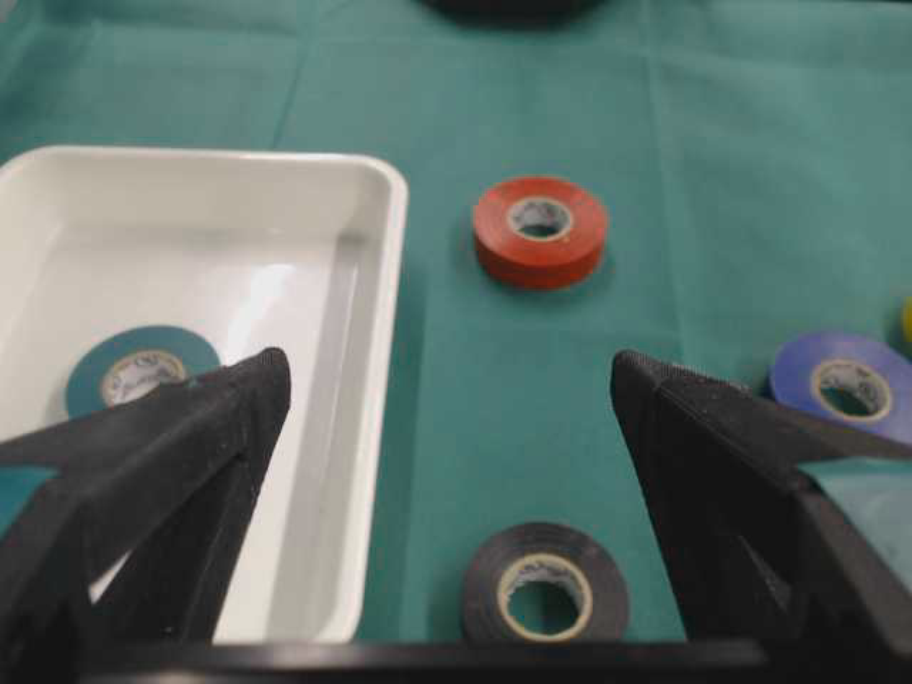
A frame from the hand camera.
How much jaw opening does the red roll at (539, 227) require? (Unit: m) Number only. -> 0.072
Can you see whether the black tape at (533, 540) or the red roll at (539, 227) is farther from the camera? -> red roll
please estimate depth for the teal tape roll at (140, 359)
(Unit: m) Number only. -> 0.435
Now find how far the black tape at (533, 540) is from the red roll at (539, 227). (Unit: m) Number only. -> 0.215
